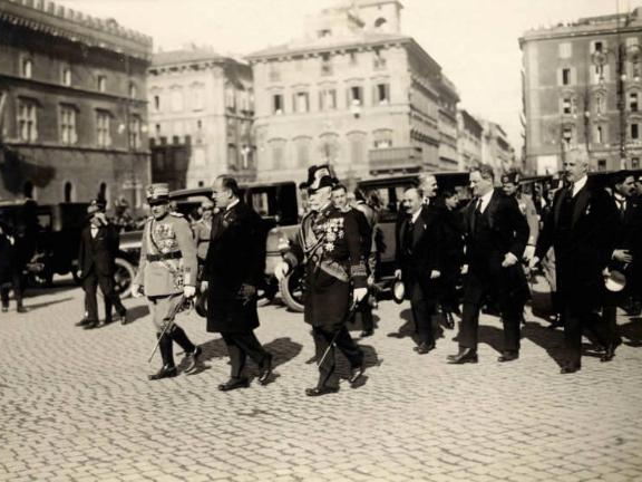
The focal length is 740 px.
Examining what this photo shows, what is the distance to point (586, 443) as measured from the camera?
4.86 metres

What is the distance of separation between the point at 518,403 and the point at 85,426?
11.5 feet

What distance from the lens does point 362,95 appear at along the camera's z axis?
58419 mm

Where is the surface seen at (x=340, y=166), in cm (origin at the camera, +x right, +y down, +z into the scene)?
(158, -599, 5987)

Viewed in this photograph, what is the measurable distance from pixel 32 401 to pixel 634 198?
22.5 feet

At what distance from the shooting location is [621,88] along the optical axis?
354 inches

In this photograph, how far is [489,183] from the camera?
25.7 feet

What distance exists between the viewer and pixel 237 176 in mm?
70862

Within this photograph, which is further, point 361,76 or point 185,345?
point 361,76

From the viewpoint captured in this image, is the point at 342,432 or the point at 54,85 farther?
the point at 54,85

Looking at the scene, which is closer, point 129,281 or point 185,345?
point 185,345

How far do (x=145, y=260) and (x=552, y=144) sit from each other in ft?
179

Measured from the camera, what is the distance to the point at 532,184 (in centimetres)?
2185

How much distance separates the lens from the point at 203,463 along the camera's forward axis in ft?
16.1

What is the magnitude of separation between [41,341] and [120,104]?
4237cm

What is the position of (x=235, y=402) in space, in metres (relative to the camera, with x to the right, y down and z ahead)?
(-0.75, 1.42, 6.55)

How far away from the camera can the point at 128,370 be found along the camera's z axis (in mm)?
8216

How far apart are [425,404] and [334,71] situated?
5491 cm

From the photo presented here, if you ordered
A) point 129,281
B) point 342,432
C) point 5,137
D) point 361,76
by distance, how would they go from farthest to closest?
point 361,76 → point 5,137 → point 129,281 → point 342,432

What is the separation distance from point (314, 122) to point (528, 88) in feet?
59.0

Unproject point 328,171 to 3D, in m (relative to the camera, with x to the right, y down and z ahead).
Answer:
(0.08, -0.74, 7.86)

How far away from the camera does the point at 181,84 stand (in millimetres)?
68892

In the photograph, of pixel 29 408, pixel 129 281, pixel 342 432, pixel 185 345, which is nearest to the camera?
pixel 342 432
